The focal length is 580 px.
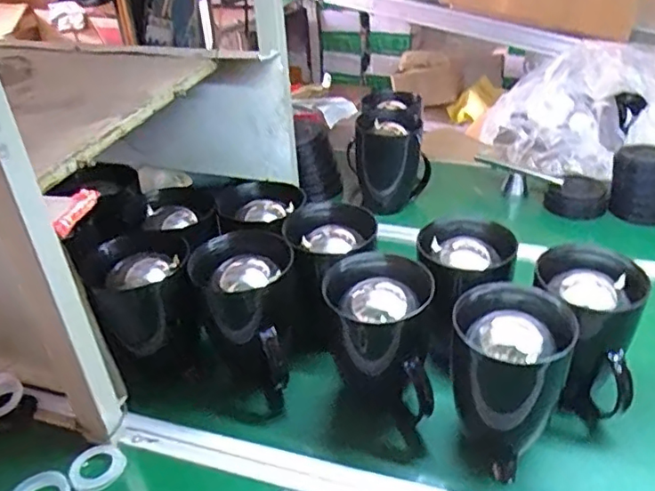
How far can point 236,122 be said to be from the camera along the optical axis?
3.823 feet

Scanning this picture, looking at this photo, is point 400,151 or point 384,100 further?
point 384,100

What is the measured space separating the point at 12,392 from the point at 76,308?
0.754 feet

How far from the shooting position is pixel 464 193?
1289 mm

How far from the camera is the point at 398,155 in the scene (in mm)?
1092

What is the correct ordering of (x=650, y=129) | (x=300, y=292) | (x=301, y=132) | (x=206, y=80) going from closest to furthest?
(x=300, y=292)
(x=206, y=80)
(x=301, y=132)
(x=650, y=129)

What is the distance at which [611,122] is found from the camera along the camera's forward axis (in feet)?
5.815

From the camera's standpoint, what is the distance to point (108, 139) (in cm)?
77.7

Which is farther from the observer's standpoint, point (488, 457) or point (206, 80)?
point (206, 80)

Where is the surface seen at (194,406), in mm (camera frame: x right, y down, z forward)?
(-177, 214, 783)

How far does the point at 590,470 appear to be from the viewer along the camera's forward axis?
26.50 inches

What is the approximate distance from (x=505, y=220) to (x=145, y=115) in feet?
2.571

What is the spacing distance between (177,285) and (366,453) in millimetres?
316

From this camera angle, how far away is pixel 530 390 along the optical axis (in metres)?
0.610

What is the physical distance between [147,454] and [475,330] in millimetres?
421

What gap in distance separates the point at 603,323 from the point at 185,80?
2.242ft

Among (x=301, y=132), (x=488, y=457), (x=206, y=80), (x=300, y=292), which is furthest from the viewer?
(x=301, y=132)

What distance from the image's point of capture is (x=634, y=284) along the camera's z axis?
66.2cm

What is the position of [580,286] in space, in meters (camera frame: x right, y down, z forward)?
(0.312, 0.051, 0.688)

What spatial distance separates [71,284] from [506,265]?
19.59 inches

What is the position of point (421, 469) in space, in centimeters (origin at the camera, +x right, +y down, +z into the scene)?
(11.4, 27.1, 69.0)

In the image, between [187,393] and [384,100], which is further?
[384,100]

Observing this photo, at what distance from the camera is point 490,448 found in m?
0.653
